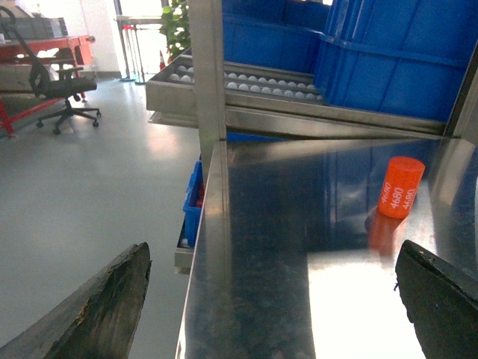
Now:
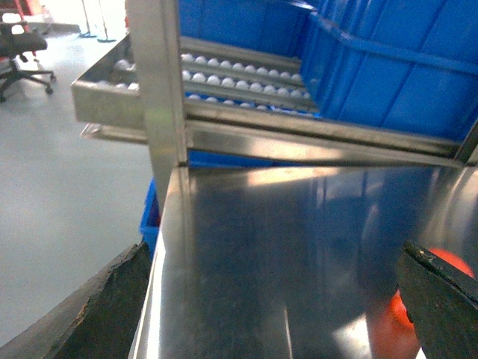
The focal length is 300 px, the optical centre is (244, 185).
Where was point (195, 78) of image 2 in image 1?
[229, 86]
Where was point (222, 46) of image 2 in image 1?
[249, 66]
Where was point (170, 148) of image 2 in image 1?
[214, 126]
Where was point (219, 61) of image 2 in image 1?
[247, 76]
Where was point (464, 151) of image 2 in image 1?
[449, 128]
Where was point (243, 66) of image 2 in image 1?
[267, 79]
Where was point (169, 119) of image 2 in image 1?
[214, 102]
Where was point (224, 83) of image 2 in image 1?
[252, 88]
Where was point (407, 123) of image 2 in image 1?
[401, 109]
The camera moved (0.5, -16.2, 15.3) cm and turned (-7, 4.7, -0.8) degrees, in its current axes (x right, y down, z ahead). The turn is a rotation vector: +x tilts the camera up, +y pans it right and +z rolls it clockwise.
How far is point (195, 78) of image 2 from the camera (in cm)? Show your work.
In image 1: (229, 86)
Lens distortion: small
Corrected for the turn = (229, 86) rotated by (7, -4.7, 0.8) degrees = (204, 42)
Shift in y = 42 - 78 = -36 px
Pixels from centre = 42 - 185 = -143 px
Depth = (focal length * move down - pixels from centre * move ahead) / shift = (300 * (-16.2) - (-143) * 15.3) / (-36) = (-4860 - (-2187.9)) / (-36) = -2672.1 / (-36) = 74.2 cm
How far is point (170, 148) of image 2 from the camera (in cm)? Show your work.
In image 1: (214, 126)
Lens distortion: small
Corrected for the turn = (214, 126) rotated by (7, -4.7, 0.8) degrees = (189, 85)
Shift in y = 85 - 148 = -63 px
Pixels from centre = 85 - 185 = -100 px
Depth = (focal length * move down - pixels from centre * move ahead) / shift = (300 * (-16.2) - (-100) * 15.3) / (-63) = (-4860 - (-1530)) / (-63) = -3330 / (-63) = 52.9 cm
